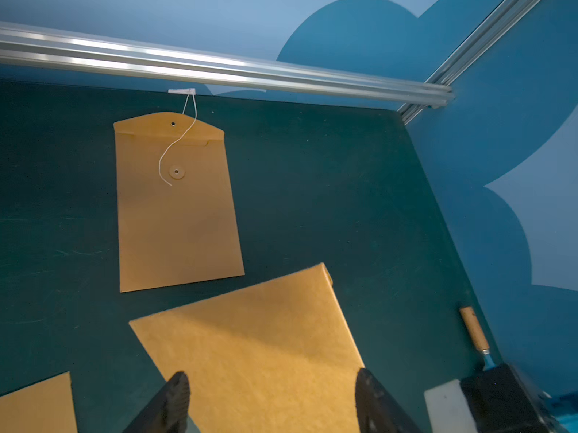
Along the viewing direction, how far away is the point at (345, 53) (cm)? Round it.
I'd estimate 49 centimeters.
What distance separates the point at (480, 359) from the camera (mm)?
504 millimeters, roughly.
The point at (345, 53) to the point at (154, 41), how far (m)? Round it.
Just about 0.33 meters.
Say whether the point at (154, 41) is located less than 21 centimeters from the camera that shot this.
no
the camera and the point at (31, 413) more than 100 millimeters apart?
yes
